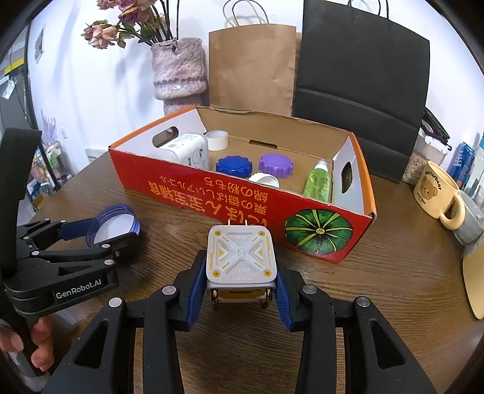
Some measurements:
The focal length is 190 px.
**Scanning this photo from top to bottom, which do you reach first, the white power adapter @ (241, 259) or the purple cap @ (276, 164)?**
The purple cap

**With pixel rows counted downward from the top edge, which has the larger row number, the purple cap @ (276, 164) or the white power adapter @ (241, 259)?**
The white power adapter

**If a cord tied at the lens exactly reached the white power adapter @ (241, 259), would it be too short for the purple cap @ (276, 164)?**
Yes

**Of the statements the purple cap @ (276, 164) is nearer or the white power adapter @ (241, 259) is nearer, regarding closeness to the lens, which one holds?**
The white power adapter is nearer

